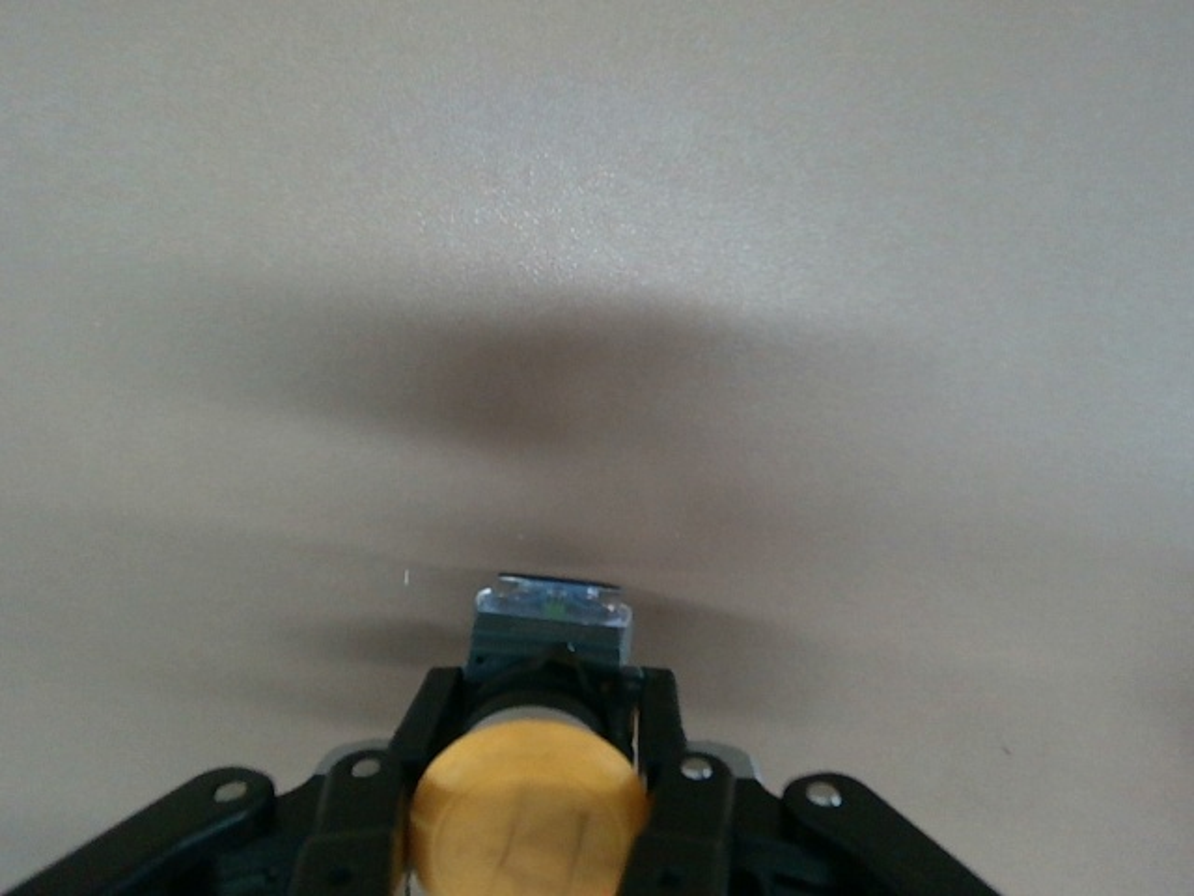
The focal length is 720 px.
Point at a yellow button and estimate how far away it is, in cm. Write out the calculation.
Location: (528, 807)
Edges: (411, 808), (646, 808)
Size in the image = 646 - 411 = 235 px
True size ≈ 3.6 cm
Distance = focal length * true size / size in the image = 720 * 3.6 / 235 = 11.0 cm
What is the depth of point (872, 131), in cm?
16.8
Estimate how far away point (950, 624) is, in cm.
19.3
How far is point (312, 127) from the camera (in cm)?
16.6
